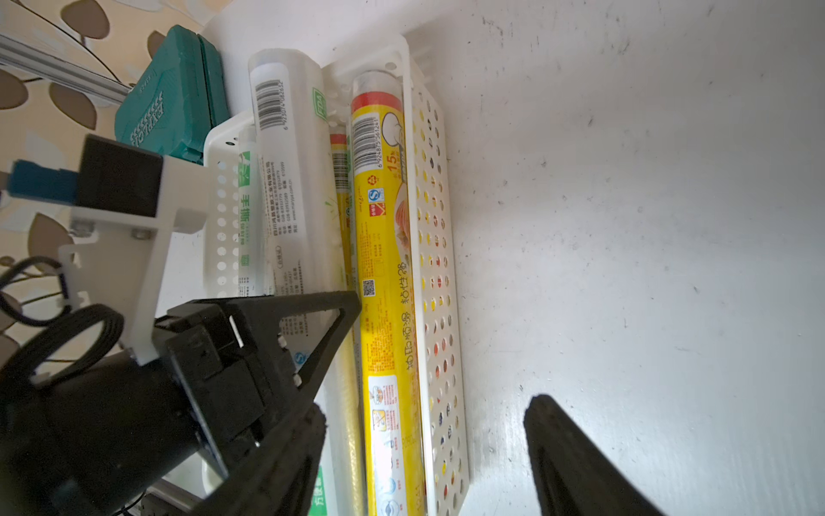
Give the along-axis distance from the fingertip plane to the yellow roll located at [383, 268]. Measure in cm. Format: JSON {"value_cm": 11.7}
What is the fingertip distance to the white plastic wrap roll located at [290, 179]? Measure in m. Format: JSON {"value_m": 0.161}
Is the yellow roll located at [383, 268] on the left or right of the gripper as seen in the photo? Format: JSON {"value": "left"}
